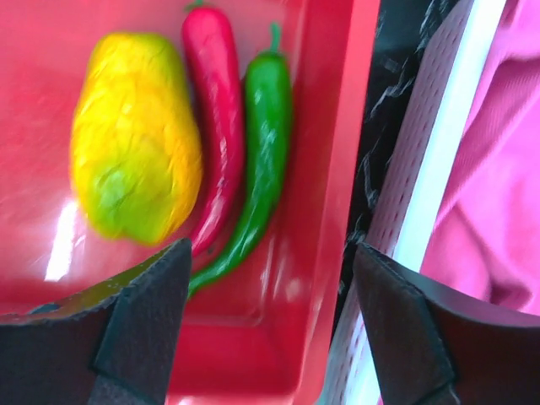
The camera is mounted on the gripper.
To make space for a caption beside the yellow-green plastic mango, away from the green plastic chili at pixel (261,143), should the image be padded on the right or left edge?

left

Claim one: the yellow-green plastic mango sits left of the green plastic chili at pixel (261,143). Claim two: the yellow-green plastic mango sits right of the green plastic chili at pixel (261,143). Which claim is true, the second claim or the first claim?

the first claim

